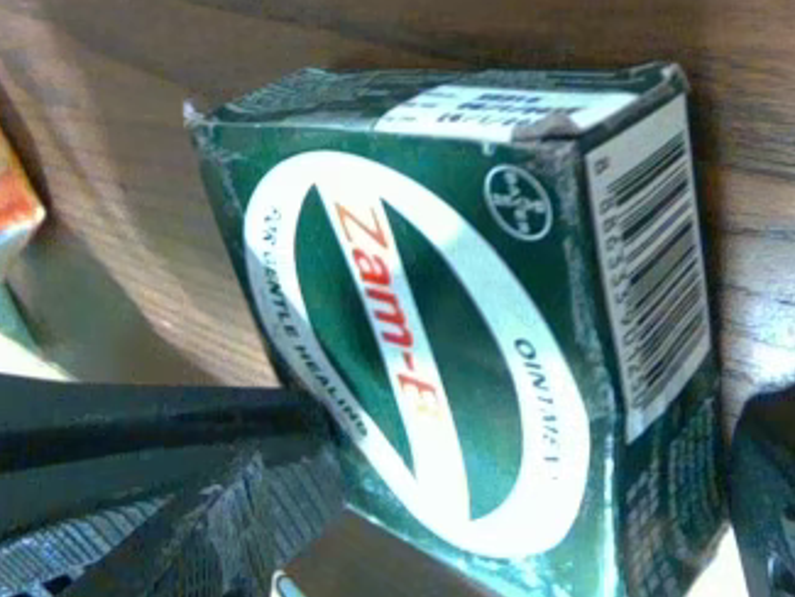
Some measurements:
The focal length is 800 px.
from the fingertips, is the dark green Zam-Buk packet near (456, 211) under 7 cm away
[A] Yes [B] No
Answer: A
